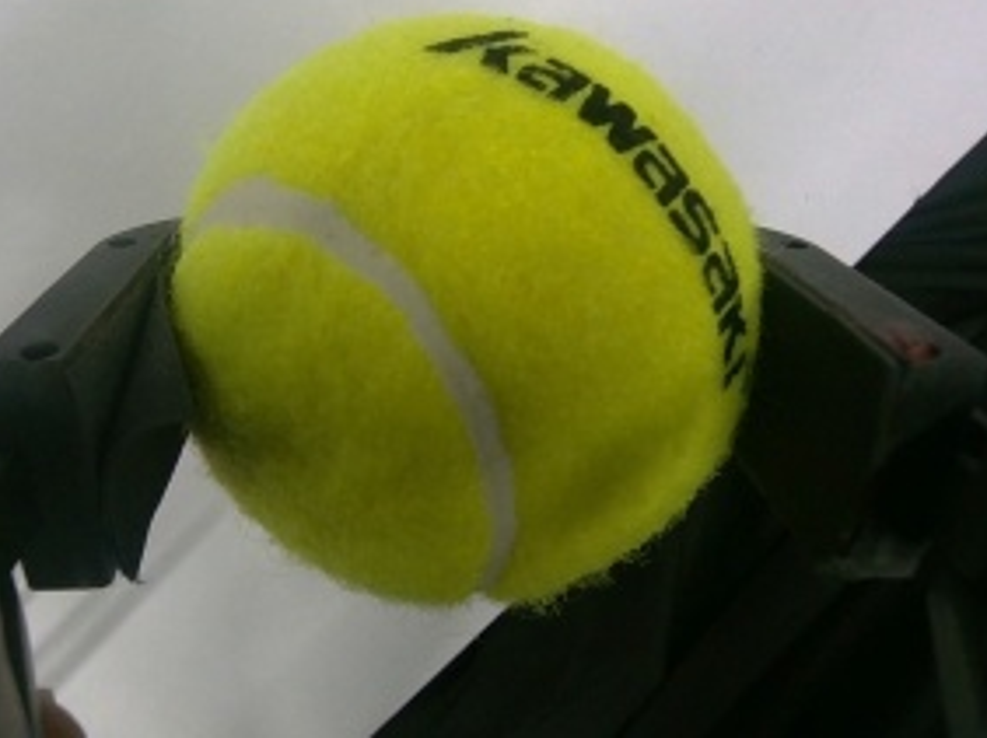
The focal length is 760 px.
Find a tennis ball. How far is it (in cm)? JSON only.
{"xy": [463, 285], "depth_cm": 7.9}
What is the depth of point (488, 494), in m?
0.088
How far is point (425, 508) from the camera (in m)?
0.090
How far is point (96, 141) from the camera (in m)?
0.167
